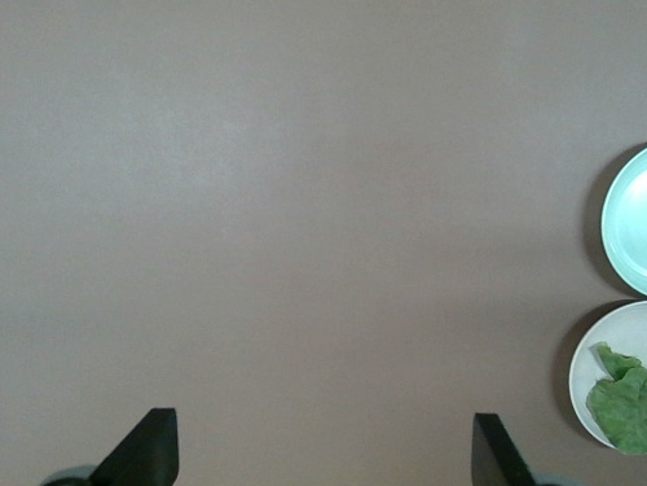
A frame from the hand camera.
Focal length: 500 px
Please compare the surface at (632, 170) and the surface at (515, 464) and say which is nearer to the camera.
surface at (515, 464)
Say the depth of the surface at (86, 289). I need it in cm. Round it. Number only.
65
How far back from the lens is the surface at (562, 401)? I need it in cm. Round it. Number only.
62
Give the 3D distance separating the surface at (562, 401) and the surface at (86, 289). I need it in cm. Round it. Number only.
62
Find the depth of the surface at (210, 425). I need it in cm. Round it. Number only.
66
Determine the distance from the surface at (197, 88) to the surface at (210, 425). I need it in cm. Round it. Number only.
42
